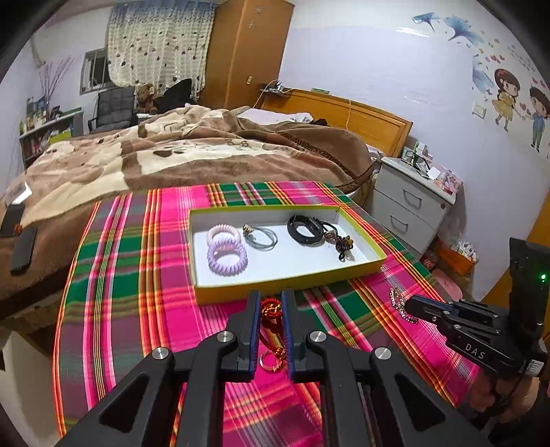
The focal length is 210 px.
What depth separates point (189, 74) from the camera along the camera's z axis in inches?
69.82

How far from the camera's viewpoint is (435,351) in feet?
0.656

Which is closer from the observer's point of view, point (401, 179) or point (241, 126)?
point (401, 179)

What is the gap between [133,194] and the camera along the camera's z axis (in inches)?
14.44

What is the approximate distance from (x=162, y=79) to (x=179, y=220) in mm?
2506

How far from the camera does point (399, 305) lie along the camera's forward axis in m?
0.266

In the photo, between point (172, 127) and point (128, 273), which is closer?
point (128, 273)

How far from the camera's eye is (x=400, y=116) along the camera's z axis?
98.1cm

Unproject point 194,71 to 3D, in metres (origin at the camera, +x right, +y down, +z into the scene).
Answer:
(-0.914, -1.988, 1.762)

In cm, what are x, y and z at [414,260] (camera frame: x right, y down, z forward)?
(29.0, 4.1, 36.2)

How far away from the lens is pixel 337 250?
33.7 centimetres

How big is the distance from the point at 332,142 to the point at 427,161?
59.4 cm

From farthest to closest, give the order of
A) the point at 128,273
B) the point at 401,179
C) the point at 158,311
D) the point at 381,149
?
1. the point at 381,149
2. the point at 401,179
3. the point at 128,273
4. the point at 158,311

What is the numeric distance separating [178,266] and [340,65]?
1.853 meters

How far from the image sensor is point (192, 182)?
572mm

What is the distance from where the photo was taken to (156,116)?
43.03 inches

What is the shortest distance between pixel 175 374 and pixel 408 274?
0.391m

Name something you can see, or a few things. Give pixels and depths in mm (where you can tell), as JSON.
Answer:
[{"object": "grey hair tie", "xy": [261, 237]}, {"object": "yellow-rimmed white tray", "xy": [376, 256]}, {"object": "brown blanket", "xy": [189, 151], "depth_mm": 733}, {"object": "black band", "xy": [305, 228]}, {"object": "red knotted cord charm", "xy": [271, 309]}]
